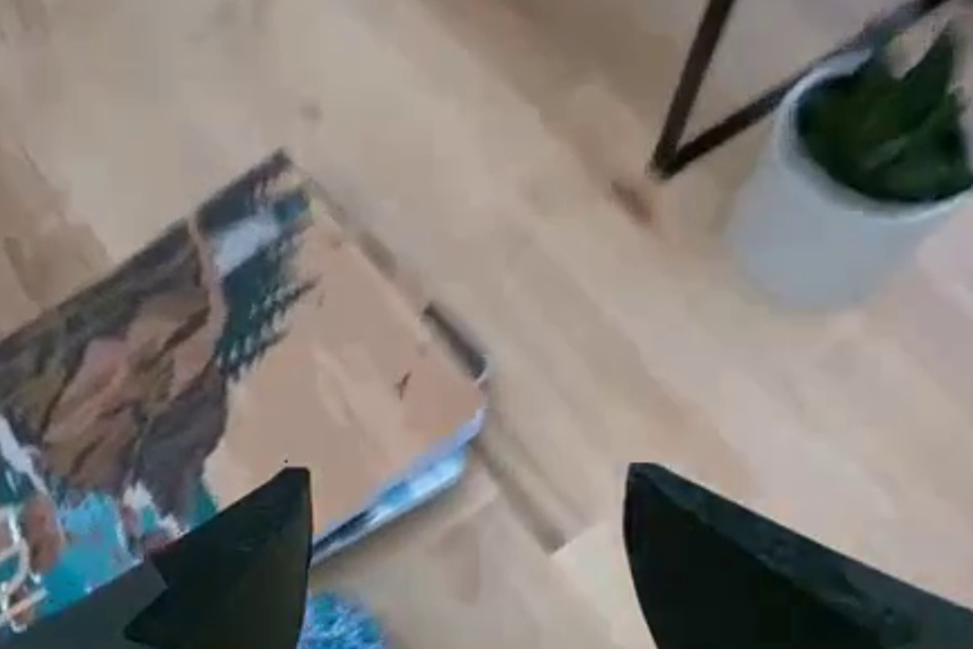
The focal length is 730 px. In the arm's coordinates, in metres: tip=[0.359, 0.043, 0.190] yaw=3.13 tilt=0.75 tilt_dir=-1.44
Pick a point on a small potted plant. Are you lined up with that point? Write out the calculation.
Small potted plant: at (868, 169)
Where the gripper would land, going straight down: (489, 596)
Offset right in the image ≈ 0.140 m
Offset up in the image ≈ 0.137 m
Image right, in the arm's axes = (cos(yaw), sin(yaw)) = (cos(3.13), sin(3.13)) = (-1.000, 0.012)
Image up, in the arm's axes = (-sin(yaw), cos(yaw)) = (-0.012, -1.000)
Move = offset right * image right + offset up * image up = 0.140 * (-1.000, 0.012) + 0.137 * (-0.012, -1.000) = (-0.142, -0.135) m
Target = tip + move = (0.359, 0.043) + (-0.142, -0.135) = (0.217, -0.092) m
Length of the move = sqrt((-0.142)^2 + (-0.135)^2) = 0.196 m
Lined up (within 0.02 m)? 0.196 >= 0.02, so no
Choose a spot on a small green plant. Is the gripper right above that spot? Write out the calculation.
Small green plant: at (877, 120)
Where the gripper would land, going straight down: (489, 596)
Offset right in the image ≈ 0.147 m
Offset up in the image ≈ 0.157 m
Image right, in the arm's axes = (cos(yaw), sin(yaw)) = (cos(3.13), sin(3.13)) = (-1.000, 0.012)
Image up, in the arm's axes = (-sin(yaw), cos(yaw)) = (-0.012, -1.000)
Move = offset right * image right + offset up * image up = 0.147 * (-1.000, 0.012) + 0.157 * (-0.012, -1.000) = (-0.149, -0.155) m
Target = tip + move = (0.359, 0.043) + (-0.149, -0.155) = (0.210, -0.112) m
Length of the move = sqrt((-0.149)^2 + (-0.155)^2) = 0.215 m
Lined up (within 0.02 m)? 0.215 >= 0.02, so no
